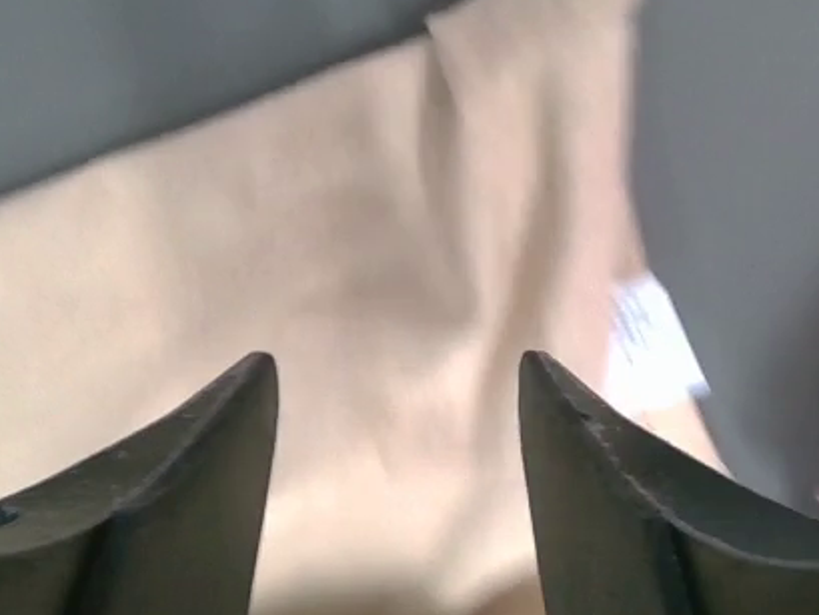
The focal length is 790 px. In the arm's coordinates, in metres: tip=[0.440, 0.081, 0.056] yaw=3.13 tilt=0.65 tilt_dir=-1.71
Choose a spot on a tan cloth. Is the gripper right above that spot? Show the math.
Tan cloth: at (375, 233)
Spot straight below the gripper: (382, 311)
Gap right in the image ≈ -0.001 m
Gap up in the image ≈ 0.019 m
Image right, in the arm's axes = (cos(yaw), sin(yaw)) = (cos(3.13), sin(3.13)) = (-1.000, 0.012)
Image up, in the arm's axes = (-sin(yaw), cos(yaw)) = (-0.012, -1.000)
Move = gap right × image right + gap up × image up = -0.001 × (-1.000, 0.012) + 0.019 × (-0.012, -1.000) = (0.001, -0.019) m
Target = tip + move = (0.440, 0.081) + (0.001, -0.019) = (0.441, 0.062) m
Distance to move = √(0.001² + (-0.019)²) = 0.019 m
Lined up (within 0.02 m)? 0.019 < 0.02, so yes
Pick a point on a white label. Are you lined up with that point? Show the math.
White label: at (653, 335)
Spot straight below the gripper: (382, 311)
Gap right in the image ≈ 0.067 m
Gap up in the image ≈ -0.007 m
Image right, in the arm's axes = (cos(yaw), sin(yaw)) = (cos(3.13), sin(3.13)) = (-1.000, 0.012)
Image up, in the arm's axes = (-sin(yaw), cos(yaw)) = (-0.012, -1.000)
Move = gap right × image right + gap up × image up = 0.067 × (-1.000, 0.012) + (-0.007) × (-0.012, -1.000) = (-0.067, 0.008) m
Target = tip + move = (0.440, 0.081) + (-0.067, 0.008) = (0.373, 0.089) m
Distance to move = √((-0.067)² + 0.008²) = 0.067 m
Lined up (within 0.02 m)? 0.067 ≥ 0.02, so no
